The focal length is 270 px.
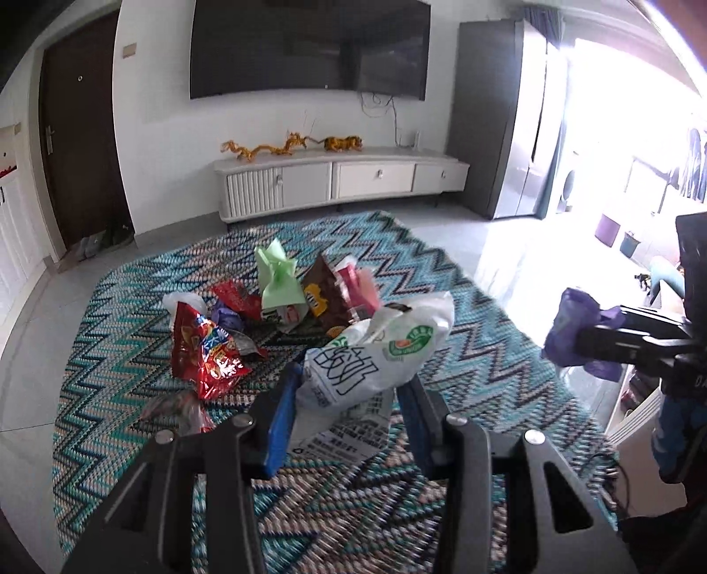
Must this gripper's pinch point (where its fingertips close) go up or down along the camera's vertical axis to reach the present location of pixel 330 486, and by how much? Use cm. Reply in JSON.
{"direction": "down", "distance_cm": 10.5}

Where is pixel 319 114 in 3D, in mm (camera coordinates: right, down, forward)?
(-187, -1132, 1397)

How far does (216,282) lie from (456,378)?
0.318 meters

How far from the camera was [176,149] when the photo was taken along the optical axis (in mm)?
1122

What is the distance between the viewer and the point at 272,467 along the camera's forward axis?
0.213 feet

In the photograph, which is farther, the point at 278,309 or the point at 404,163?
the point at 404,163

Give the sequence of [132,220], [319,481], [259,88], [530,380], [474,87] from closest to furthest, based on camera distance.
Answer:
[319,481] → [530,380] → [259,88] → [132,220] → [474,87]

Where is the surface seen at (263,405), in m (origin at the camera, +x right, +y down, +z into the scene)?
(-0.030, 0.038, 0.086)

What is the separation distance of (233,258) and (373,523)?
1.238ft

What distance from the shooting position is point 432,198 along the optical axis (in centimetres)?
208.0

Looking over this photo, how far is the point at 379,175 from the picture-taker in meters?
1.567

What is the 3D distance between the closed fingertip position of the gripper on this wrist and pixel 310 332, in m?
0.160

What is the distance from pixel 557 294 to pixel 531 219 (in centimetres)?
127.6

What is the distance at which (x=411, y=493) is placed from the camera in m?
0.161

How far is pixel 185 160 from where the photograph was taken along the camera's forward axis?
3.906 ft

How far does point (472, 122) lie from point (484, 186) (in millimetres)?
550

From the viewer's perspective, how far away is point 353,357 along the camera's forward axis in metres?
0.103

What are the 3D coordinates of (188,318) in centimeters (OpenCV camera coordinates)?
(-13.2, 1.7, 19.5)

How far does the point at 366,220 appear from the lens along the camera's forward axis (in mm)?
499

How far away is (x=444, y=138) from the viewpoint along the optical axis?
1940mm

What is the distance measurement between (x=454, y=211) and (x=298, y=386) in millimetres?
2122

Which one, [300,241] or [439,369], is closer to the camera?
[439,369]

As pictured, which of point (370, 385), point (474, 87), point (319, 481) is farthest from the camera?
point (474, 87)

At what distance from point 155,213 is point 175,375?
157.9cm

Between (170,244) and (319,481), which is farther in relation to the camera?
(170,244)

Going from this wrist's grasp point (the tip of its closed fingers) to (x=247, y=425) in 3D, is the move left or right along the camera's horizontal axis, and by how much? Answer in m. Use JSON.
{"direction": "left", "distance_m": 0.032}

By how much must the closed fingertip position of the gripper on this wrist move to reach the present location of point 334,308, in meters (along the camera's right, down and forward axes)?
(-0.013, -0.024, 0.118)
